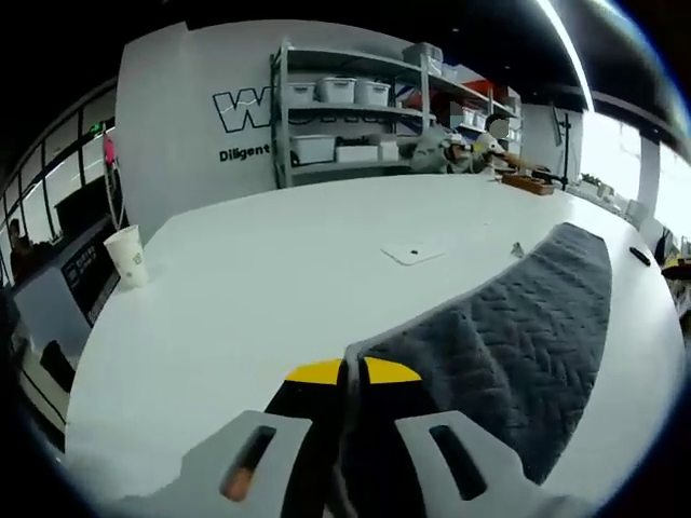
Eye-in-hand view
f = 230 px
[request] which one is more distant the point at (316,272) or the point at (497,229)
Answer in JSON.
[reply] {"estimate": "point at (497,229)"}
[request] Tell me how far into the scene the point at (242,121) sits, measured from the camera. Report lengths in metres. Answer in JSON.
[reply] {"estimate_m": 1.816}
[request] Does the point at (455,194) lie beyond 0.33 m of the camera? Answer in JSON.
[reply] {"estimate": true}
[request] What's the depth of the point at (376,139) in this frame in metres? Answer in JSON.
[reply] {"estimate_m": 2.410}
